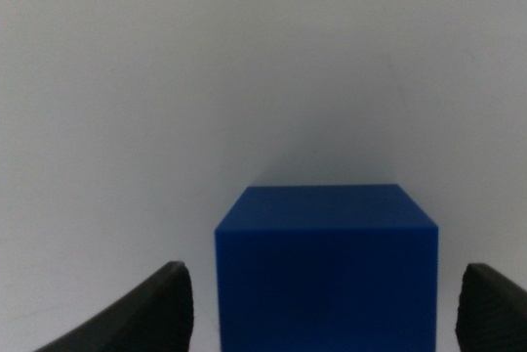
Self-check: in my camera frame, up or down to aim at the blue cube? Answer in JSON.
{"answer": "up"}
